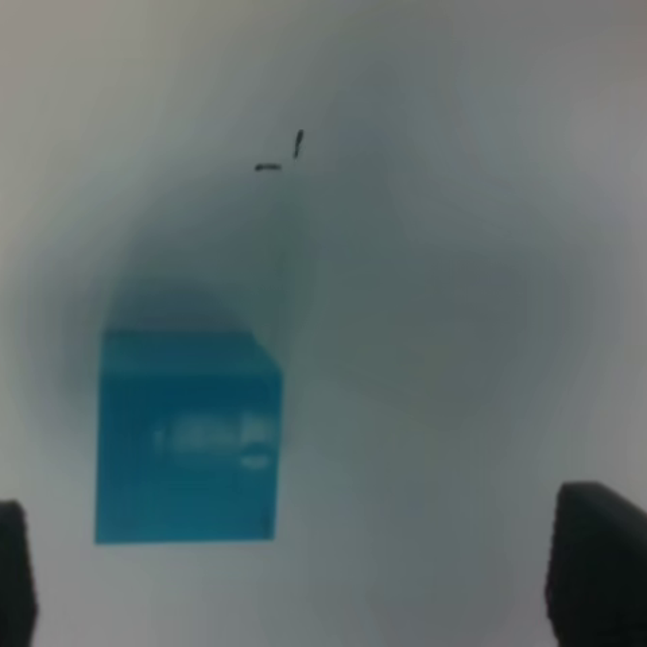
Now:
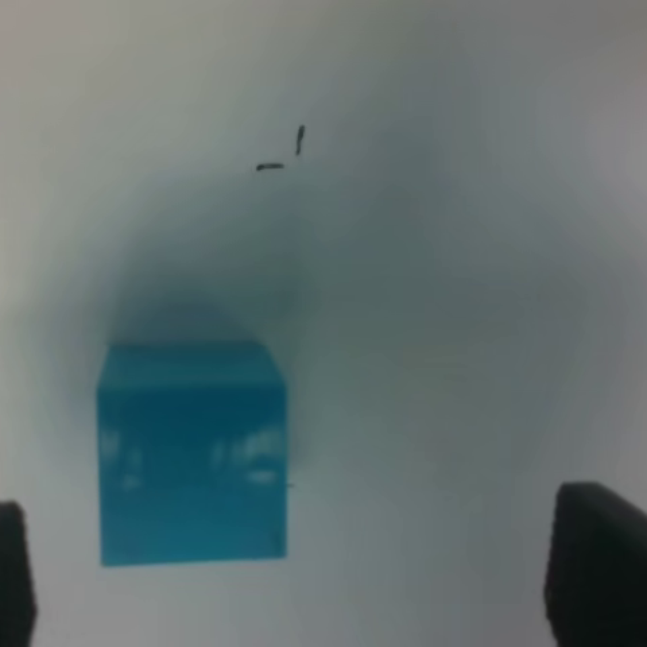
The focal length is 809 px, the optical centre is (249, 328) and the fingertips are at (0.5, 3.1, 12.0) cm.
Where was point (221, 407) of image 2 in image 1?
[219, 395]
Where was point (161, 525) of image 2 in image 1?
[154, 506]
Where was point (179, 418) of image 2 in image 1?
[177, 404]
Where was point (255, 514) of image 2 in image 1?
[246, 498]
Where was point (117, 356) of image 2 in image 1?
[115, 343]
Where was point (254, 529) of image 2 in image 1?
[244, 512]
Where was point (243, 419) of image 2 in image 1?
[238, 407]
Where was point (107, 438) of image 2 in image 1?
[104, 423]
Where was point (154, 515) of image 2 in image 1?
[148, 497]
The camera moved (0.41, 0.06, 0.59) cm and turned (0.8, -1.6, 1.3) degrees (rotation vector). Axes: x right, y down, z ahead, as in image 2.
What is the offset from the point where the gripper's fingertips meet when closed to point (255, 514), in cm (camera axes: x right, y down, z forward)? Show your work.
In image 1: (246, 498)
Lens distortion: small
Without the rotation = (246, 498) rotated by (-0.8, 1.6, -1.3) degrees = (273, 510)
Shift in x = 273 - 255 = 18 px
Pixels from centre = 273 - 249 = 24 px
Depth = (focal length * move right - pixels from centre * move ahead) / shift = (809 * 0.41 - 24 * 0.59) / 18 = (331.69 - 14.16) / 18 = 317.53 / 18 = 17.6 cm
Right of the camera = (x - centre x) * depth / focal length = (255 - 249) * 17.6 / 809 = 0.1 cm
Down from the camera = (y - centre y) * depth / focal length = (514 - 328) * 17.6 / 809 = 4.0 cm
From the fingertips = (right, down, depth) - fingertips = (0.1, 4.0, 17.6) - (0.5, 3.1, 12.0) = (-0.4, 0.9, 5.6) cm
Between the fingers? no
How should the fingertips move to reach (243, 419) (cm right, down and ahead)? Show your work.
In image 1: (238, 407)
Lens distortion: small
Without the rotation = (238, 407) rotated by (-0.8, 1.6, -1.3) degrees = (263, 418)
Shift in x = 263 - 243 = 20 px
Pixels from centre = 263 - 249 = 14 px
Depth = (focal length * move right - pixels from centre * move ahead) / shift = (809 * 0.41 - 14 * 0.59) / 20 = (331.69 - 8.26) / 20 = 323.43 / 20 = 16.2 cm
Right of the camera = (x - centre x) * depth / focal length = (243 - 249) * 16.2 / 809 = -0.1 cm
Down from the camera = (y - centre y) * depth / focal length = (419 - 328) * 16.2 / 809 = 1.8 cm
From the fingertips = (right, down, depth) - fingertips = (-0.1, 1.8, 16.2) - (0.5, 3.1, 12.0) = (-0.6, -1.3, 4.2) cm
Between the fingers? no
